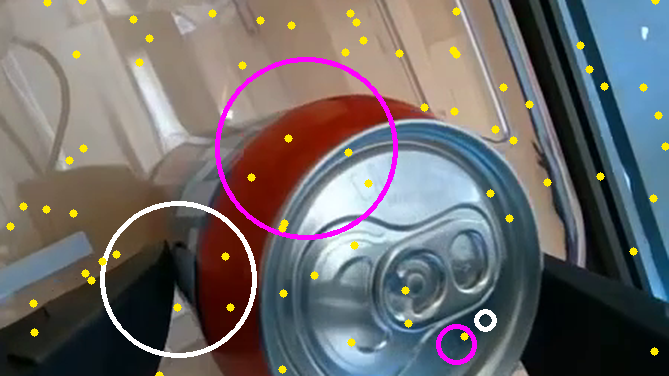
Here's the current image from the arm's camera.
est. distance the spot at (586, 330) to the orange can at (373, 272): 3.6 centimetres
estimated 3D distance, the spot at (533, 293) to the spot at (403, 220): 3.0 centimetres
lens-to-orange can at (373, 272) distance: 8.0 centimetres
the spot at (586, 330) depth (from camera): 8.2 centimetres
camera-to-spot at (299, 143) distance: 8.1 centimetres
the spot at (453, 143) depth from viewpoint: 8.4 centimetres
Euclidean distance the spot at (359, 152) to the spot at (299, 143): 1.0 centimetres
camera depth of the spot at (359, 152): 7.8 centimetres
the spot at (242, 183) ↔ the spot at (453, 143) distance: 3.7 centimetres
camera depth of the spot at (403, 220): 8.2 centimetres
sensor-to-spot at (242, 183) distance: 8.2 centimetres
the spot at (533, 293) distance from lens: 9.1 centimetres
